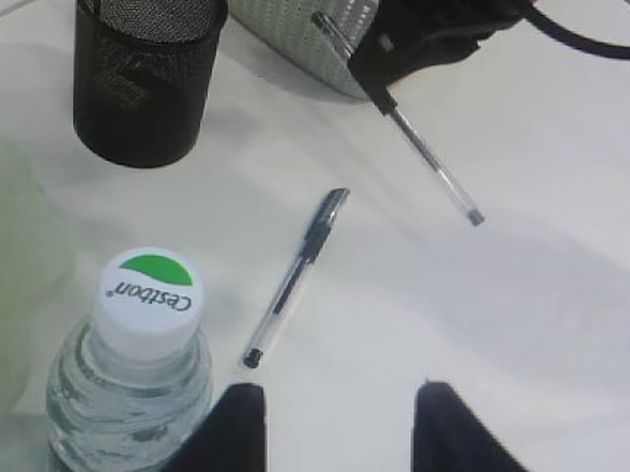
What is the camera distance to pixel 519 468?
0.09 m

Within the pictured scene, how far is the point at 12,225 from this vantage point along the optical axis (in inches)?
14.53

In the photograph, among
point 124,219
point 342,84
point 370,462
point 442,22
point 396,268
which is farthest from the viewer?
point 342,84

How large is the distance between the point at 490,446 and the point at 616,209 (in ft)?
1.76

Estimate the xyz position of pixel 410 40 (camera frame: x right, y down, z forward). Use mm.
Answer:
(47, -96, 354)

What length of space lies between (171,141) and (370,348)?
18.0 centimetres

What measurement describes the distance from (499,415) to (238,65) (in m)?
0.31

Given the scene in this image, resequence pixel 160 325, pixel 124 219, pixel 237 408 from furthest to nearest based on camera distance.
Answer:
1. pixel 124 219
2. pixel 160 325
3. pixel 237 408

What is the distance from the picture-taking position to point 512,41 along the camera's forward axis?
671 millimetres

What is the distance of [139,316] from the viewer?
21.0cm

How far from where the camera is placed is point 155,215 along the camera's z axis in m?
0.45

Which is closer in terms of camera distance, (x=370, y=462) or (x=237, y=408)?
(x=237, y=408)

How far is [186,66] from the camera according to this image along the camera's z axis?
0.41m

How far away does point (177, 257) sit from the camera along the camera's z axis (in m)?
0.22

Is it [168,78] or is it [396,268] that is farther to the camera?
[396,268]

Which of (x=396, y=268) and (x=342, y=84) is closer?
(x=396, y=268)

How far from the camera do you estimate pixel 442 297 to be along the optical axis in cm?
47.7

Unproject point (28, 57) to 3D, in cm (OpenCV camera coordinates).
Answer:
(-19.1, -11.9, 48.9)

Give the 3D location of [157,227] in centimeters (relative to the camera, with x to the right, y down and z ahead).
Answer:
(-9.7, -0.5, 44.3)

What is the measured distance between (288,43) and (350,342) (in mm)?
243

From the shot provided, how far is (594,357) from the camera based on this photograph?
487 mm

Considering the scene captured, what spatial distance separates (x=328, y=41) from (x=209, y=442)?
0.46 metres

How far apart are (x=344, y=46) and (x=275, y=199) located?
125mm
